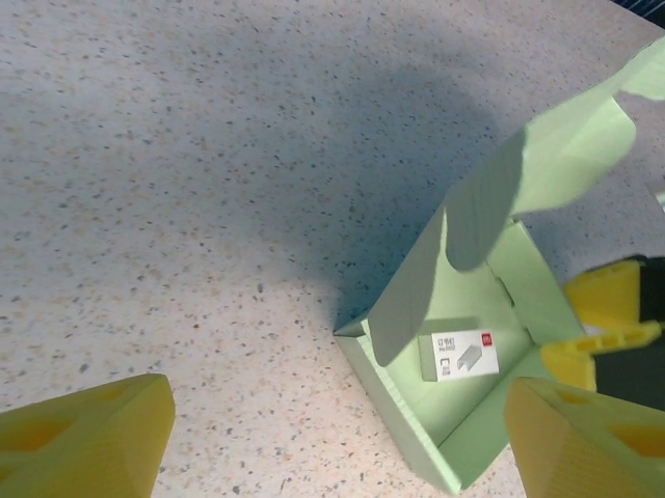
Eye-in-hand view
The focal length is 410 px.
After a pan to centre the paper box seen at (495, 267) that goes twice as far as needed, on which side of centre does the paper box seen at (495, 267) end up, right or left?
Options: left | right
left
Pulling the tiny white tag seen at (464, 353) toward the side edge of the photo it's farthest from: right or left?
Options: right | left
left
